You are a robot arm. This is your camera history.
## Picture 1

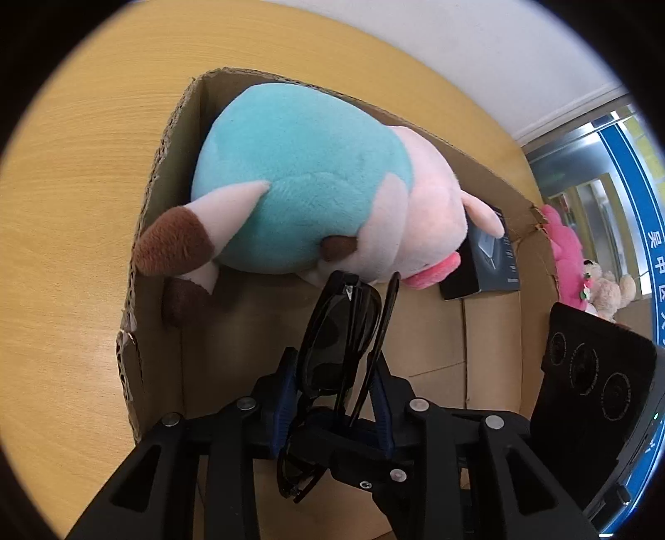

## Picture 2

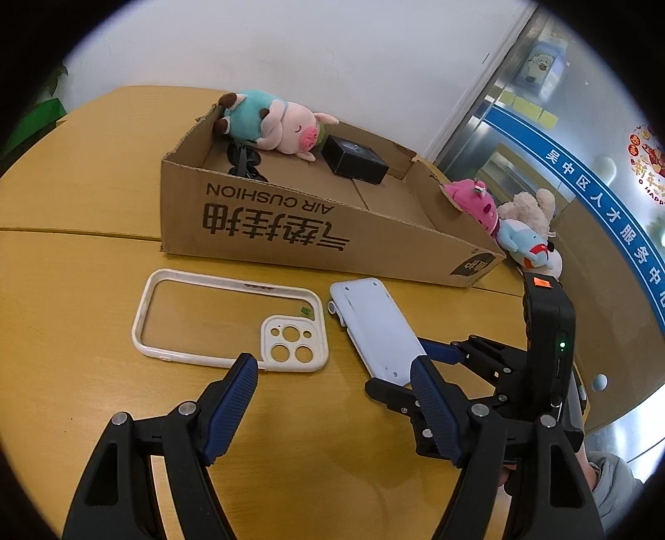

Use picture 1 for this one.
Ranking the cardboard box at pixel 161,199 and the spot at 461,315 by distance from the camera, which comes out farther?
The spot at 461,315

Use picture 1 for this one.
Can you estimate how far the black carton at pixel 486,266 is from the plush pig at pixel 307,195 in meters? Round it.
0.19m

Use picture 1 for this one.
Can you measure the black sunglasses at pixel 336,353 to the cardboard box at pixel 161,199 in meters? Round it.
0.10m

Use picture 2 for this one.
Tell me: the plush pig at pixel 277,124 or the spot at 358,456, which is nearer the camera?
The spot at 358,456

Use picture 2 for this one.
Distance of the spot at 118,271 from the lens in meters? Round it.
0.16m

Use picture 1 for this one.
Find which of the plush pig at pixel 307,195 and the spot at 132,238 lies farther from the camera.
The spot at 132,238

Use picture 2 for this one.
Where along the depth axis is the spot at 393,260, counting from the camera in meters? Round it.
0.26m

